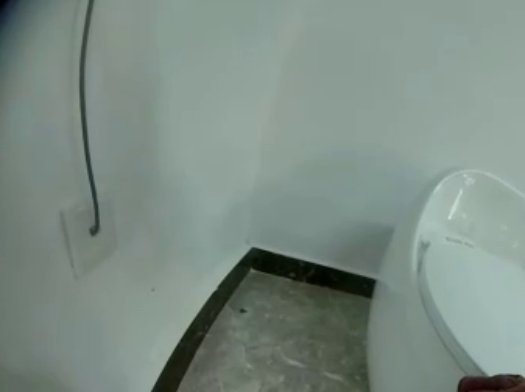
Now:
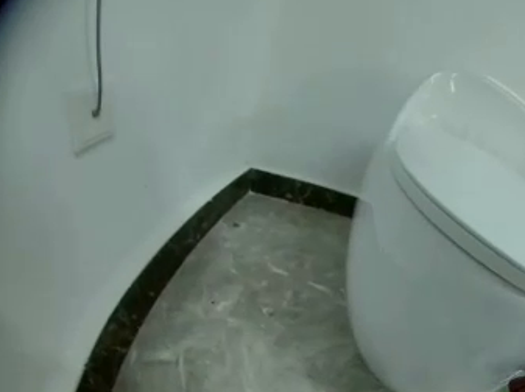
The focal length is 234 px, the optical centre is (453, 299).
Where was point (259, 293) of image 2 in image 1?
[278, 389]
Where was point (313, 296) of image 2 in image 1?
[330, 387]
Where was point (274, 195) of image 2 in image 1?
[277, 273]
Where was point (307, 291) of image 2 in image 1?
[324, 383]
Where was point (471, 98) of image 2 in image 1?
[476, 198]
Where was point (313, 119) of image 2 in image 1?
[316, 201]
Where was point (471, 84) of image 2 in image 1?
[475, 184]
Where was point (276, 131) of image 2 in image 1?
[278, 212]
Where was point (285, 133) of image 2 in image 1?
[287, 214]
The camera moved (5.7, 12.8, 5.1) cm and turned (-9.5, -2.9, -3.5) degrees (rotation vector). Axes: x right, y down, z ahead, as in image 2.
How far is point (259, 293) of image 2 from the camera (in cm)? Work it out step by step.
Match in image 1: (278, 389)
Lens distortion: too large to triangulate
Depth ≈ 47.8 cm
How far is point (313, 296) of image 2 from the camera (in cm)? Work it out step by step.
Match in image 1: (330, 387)
Lens distortion: too large to triangulate
Depth ≈ 55.8 cm
